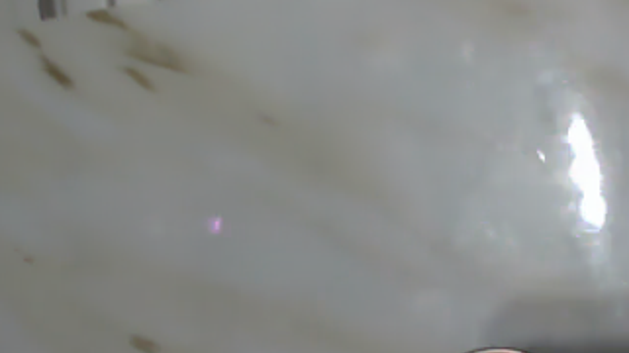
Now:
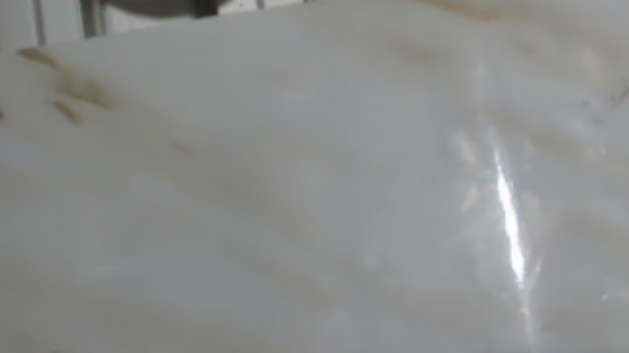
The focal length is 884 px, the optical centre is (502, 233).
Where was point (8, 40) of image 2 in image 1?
[75, 1]
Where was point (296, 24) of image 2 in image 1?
out of view
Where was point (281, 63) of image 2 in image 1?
[367, 23]
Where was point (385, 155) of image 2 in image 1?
[481, 123]
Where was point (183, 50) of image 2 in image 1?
[262, 9]
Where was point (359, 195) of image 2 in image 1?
[453, 166]
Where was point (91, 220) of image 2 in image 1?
[168, 194]
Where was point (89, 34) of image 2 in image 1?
out of view
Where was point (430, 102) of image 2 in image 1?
[529, 64]
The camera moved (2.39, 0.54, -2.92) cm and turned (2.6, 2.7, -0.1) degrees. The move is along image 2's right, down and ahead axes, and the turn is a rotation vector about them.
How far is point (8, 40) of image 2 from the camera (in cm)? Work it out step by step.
Match in image 1: (75, 1)
Lens distortion: small
With the camera's turn undone = (75, 1) rotated by (-2.6, -2.7, 0.1) degrees = (28, 38)
Parallax in x = 28 - 8 = 20 px
Pixels from centre = 28 - 502 = -474 px
Depth = (focal length * move right - pixels from centre * move ahead) / parallax = (884 * 2.39 - (-474) * (-2.92)) / 20 = (2112.76 - 1384.08) / 20 = 728.68 / 20 = 36.4 cm
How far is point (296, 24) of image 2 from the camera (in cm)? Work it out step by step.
Match in image 1: out of view, so can't triangulate
Estimated depth ≈ 36.0 cm
